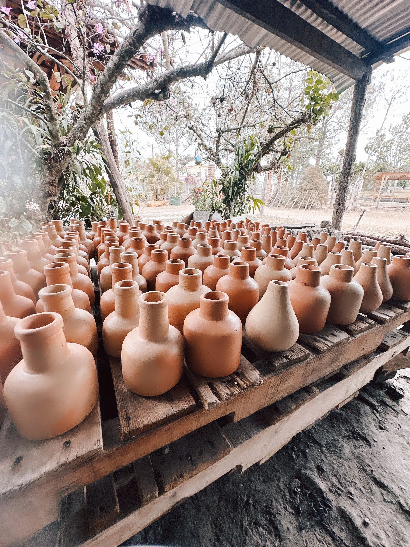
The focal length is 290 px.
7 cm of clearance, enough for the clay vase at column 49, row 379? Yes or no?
No.
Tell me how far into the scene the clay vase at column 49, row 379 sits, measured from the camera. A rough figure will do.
The camera is 42 cm from the clay vase at column 49, row 379.
